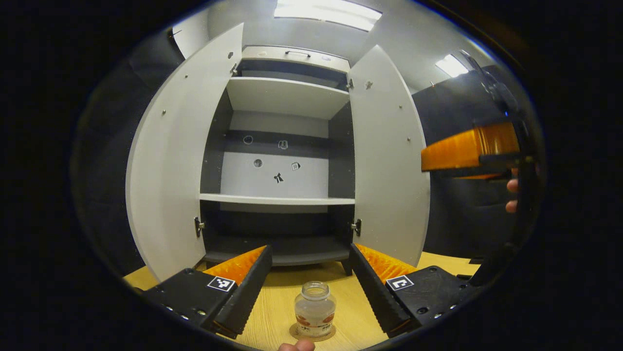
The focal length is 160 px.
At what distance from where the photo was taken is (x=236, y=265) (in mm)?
94

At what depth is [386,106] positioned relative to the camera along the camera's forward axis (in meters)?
0.322

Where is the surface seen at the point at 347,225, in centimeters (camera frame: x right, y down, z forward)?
(12.3, 17.8, 48.4)

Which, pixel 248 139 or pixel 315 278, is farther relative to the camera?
pixel 248 139

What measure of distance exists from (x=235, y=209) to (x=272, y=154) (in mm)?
306

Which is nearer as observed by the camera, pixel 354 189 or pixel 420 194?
pixel 420 194

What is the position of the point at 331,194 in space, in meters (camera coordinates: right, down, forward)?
(0.089, 0.080, 0.664)

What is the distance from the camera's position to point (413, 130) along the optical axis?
0.248 m

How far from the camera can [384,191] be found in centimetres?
33.5

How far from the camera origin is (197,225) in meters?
0.285

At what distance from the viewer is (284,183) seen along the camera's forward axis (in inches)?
25.56

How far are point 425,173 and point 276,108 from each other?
2.029 ft

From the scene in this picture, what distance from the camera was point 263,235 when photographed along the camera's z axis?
584 mm

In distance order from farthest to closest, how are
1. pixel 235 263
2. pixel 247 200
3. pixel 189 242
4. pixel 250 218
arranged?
pixel 250 218 → pixel 247 200 → pixel 189 242 → pixel 235 263

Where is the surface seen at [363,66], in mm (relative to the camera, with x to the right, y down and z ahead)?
(186, -445, 390)

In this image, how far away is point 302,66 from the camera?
48.5 centimetres

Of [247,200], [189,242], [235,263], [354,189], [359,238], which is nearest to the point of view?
[235,263]

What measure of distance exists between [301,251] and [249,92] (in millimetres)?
668

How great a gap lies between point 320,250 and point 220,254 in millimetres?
321

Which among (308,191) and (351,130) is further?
(308,191)

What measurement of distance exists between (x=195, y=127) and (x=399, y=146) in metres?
0.448

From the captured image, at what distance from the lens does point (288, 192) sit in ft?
2.137

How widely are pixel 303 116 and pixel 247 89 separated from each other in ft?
1.019
